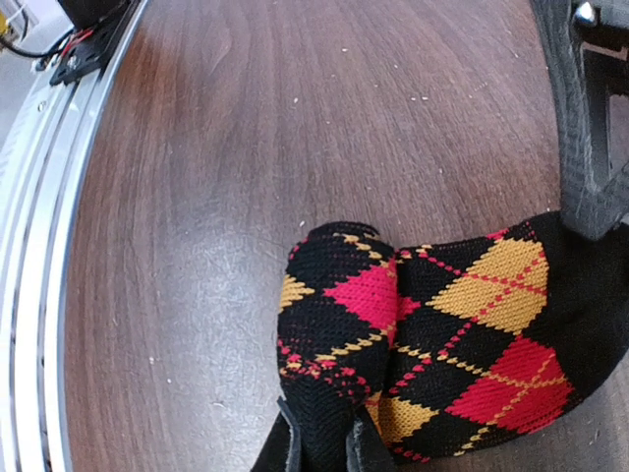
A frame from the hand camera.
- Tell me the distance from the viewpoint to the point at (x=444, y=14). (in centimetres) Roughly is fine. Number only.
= 18
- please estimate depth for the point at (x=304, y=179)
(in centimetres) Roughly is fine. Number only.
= 14
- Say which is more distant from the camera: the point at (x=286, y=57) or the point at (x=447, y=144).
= point at (x=286, y=57)
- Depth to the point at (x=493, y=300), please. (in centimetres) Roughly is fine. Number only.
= 10
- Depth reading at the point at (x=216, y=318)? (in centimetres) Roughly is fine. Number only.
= 12
